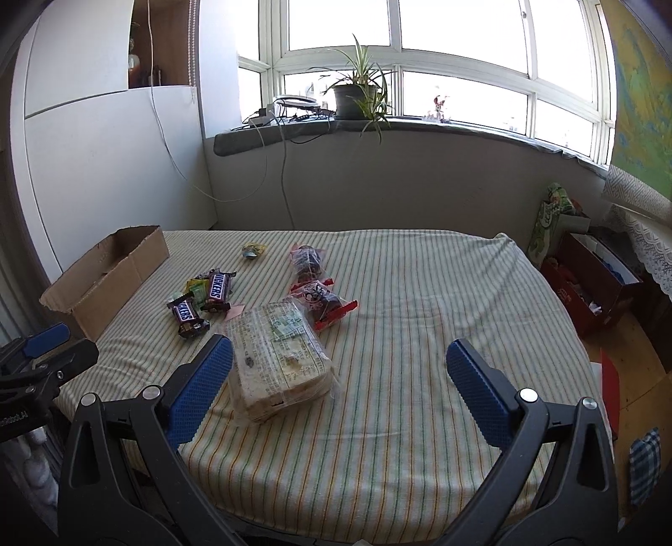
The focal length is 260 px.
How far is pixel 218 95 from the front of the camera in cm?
72.8

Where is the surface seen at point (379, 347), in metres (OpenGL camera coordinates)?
(0.040, -0.081, -0.239)

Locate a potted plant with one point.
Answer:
(357,97)

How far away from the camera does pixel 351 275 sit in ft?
1.130

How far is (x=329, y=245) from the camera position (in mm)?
419

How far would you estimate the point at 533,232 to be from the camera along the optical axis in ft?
2.422

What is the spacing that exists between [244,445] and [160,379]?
0.120m

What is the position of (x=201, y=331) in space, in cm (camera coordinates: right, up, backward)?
(-15.4, -7.6, -25.7)

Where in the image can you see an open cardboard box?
[109,273]

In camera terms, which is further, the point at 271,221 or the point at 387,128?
the point at 271,221

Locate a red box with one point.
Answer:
[588,282]

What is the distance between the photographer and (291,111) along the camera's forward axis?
107.6cm

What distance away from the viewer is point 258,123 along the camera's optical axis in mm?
757

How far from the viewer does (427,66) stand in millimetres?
1057

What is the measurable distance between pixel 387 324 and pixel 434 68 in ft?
4.859

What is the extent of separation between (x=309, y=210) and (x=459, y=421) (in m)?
0.725

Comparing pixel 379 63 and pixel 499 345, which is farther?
pixel 379 63

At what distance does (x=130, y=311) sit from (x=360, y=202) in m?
0.662

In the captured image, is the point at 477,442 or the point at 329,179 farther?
the point at 329,179

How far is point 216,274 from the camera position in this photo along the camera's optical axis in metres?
0.323
